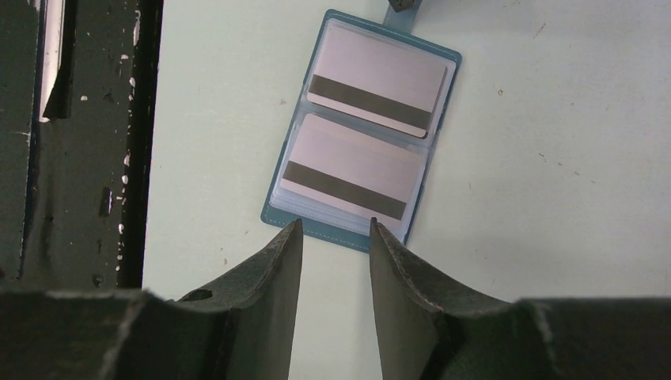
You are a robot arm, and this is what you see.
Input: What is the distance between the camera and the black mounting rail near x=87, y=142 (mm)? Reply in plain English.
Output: The black mounting rail near x=87, y=142 appears at a camera distance of 228 millimetres.
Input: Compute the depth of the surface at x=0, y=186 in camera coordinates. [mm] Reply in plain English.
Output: The surface at x=0, y=186 is at a depth of 221 millimetres.
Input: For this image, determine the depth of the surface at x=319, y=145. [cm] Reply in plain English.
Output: The camera sees the surface at x=319, y=145 at a depth of 23.8 centimetres.
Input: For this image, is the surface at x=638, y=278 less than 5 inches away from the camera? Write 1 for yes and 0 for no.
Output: 0
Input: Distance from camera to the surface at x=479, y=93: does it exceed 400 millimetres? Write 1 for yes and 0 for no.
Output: 0
